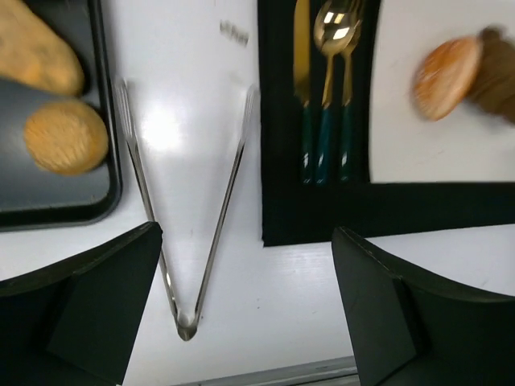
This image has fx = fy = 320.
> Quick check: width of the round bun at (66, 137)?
66 mm.
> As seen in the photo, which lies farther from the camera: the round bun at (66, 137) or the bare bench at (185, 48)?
The bare bench.
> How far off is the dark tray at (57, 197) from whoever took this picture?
305 mm.
